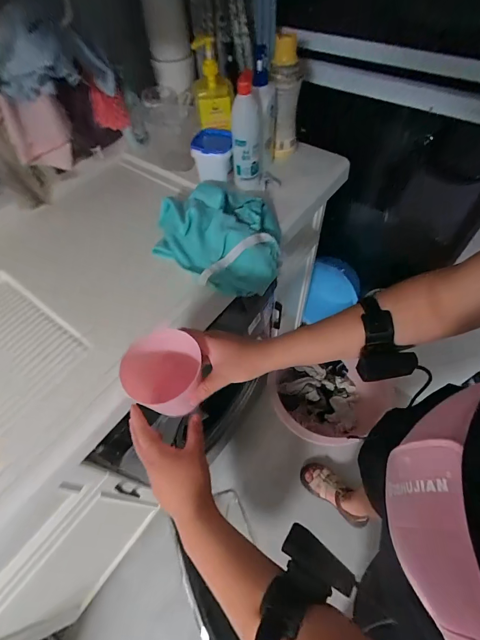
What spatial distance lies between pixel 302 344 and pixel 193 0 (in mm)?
735

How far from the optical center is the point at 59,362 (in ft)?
1.937

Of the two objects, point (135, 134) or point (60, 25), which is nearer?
point (60, 25)

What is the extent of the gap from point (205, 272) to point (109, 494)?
57.4cm

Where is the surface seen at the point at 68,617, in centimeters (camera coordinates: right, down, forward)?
(-49.4, 85.6, 92.6)

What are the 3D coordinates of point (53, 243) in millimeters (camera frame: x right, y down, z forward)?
(-483, -200, 837)

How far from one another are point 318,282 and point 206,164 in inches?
30.30

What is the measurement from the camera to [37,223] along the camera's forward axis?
80.0 centimetres

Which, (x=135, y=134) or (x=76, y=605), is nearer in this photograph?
(x=135, y=134)

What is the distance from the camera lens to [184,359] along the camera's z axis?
1.654 feet

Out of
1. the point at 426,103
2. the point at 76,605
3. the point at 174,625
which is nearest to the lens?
the point at 426,103

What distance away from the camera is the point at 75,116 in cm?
74.3

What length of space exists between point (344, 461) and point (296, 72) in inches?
49.93

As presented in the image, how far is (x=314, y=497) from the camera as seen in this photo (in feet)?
4.176

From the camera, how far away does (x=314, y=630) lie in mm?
262

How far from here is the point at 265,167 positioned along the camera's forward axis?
78.3 centimetres

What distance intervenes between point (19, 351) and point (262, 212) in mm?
558

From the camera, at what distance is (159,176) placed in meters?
0.829

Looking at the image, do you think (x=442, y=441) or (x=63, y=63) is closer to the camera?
(x=442, y=441)

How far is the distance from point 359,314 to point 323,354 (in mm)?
72

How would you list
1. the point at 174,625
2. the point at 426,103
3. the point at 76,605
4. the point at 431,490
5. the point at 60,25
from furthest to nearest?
the point at 174,625
the point at 76,605
the point at 426,103
the point at 60,25
the point at 431,490

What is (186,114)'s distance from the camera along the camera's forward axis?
2.508 ft

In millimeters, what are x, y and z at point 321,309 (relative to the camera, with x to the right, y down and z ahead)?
(374, -48, 1482)
